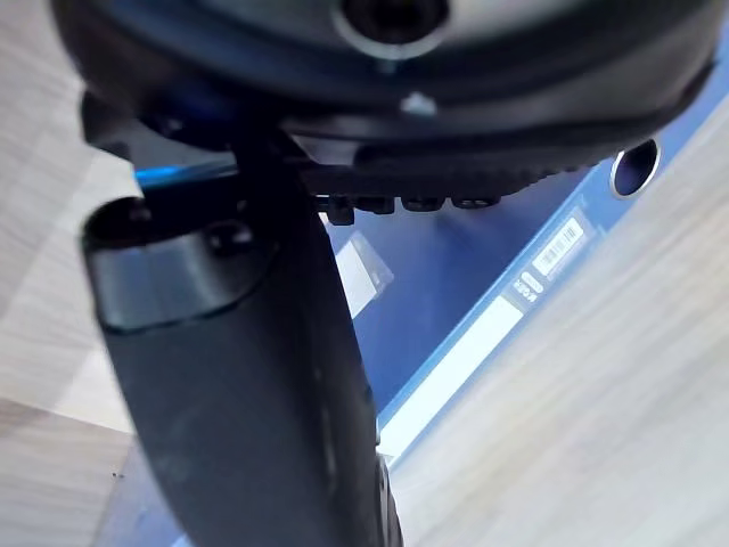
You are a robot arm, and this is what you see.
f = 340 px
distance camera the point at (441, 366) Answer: Approximately 9.9 centimetres.
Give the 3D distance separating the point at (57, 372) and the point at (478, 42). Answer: Looks like 52.8 centimetres.
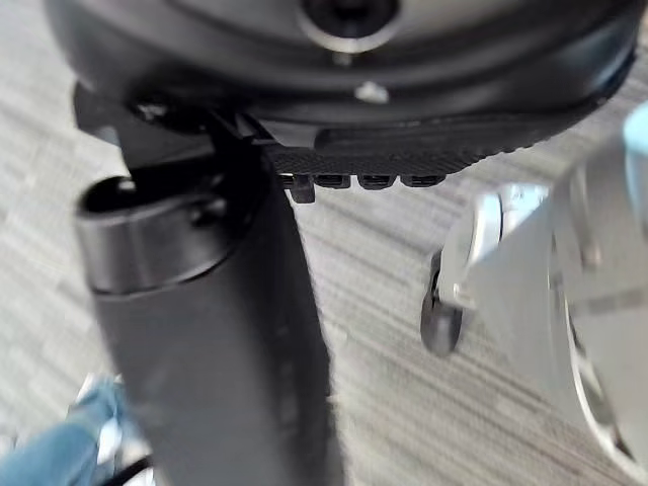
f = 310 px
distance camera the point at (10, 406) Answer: Approximately 83.6 centimetres.
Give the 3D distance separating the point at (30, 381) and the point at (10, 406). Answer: Looks like 13.1 centimetres.
